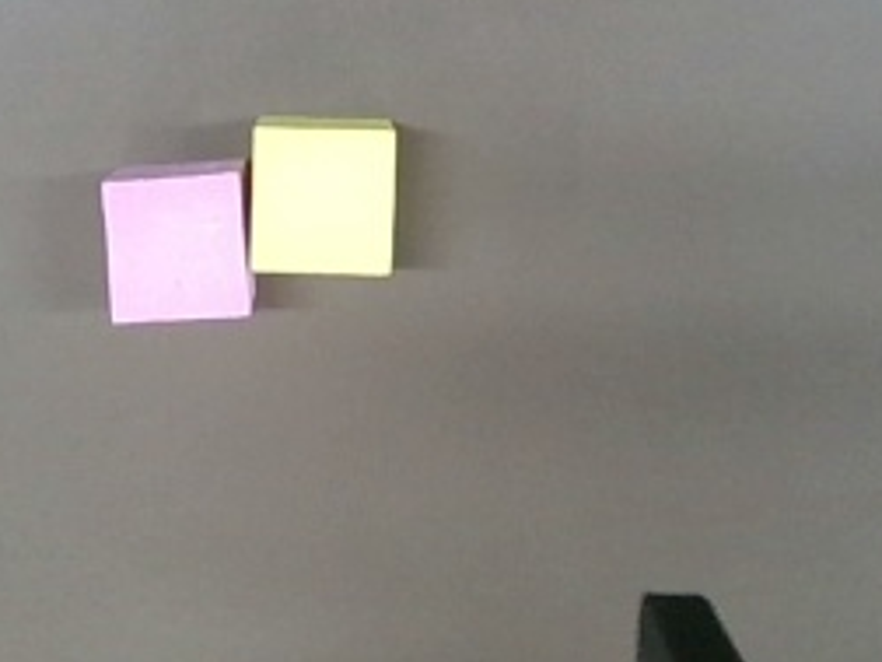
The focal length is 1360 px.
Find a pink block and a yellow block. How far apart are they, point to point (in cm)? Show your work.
Pink block: pixel (176, 222), depth: about 57.7 cm
Yellow block: pixel (323, 176), depth: about 57.5 cm
Difference across the image: about 6.5 cm
Depth difference = 57.7 - 57.5 = 0.2 cm
Total distance = sqrt(difference across the image^2 + depth difference^2) = sqrt(6.5^2 + 0.2^2) = 6.5 cm
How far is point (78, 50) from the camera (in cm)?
62.7
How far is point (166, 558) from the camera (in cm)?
65.4
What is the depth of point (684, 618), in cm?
14.8
